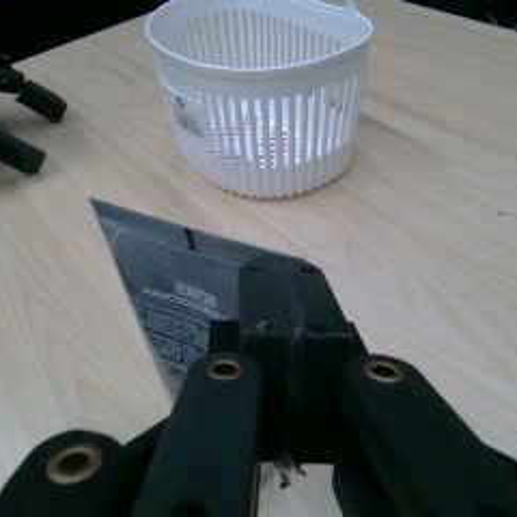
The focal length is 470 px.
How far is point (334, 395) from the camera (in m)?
0.077
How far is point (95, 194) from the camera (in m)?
0.363
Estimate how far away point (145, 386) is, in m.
0.246
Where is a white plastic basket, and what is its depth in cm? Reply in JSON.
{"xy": [229, 98], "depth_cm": 27.9}
